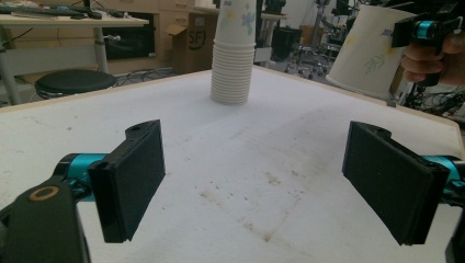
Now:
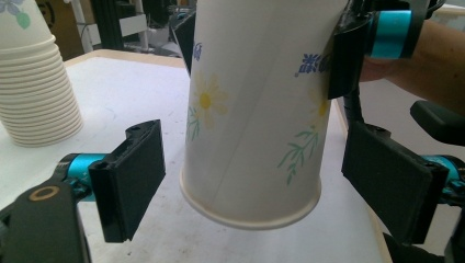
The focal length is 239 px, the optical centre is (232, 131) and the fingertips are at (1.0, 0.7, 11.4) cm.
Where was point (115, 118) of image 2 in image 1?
[268, 102]
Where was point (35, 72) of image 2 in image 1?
[239, 60]
